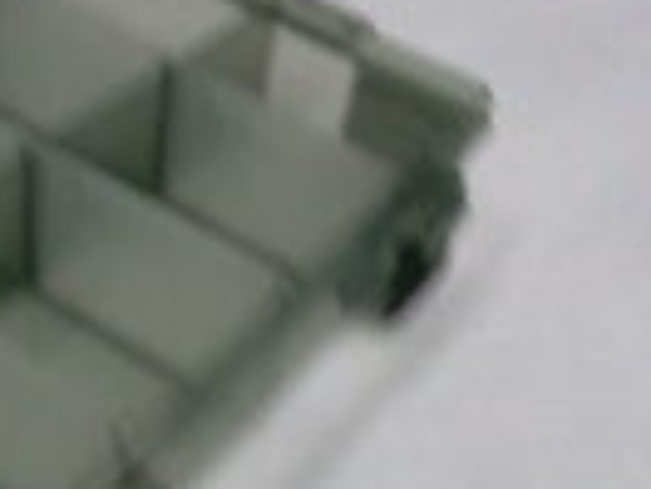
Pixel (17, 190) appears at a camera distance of 22.4 cm.
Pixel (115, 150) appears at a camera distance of 25.5 cm.
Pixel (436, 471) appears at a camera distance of 23.0 cm.
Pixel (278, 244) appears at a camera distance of 26.6 cm.
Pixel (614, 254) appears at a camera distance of 30.5 cm.
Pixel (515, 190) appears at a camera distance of 31.9 cm.
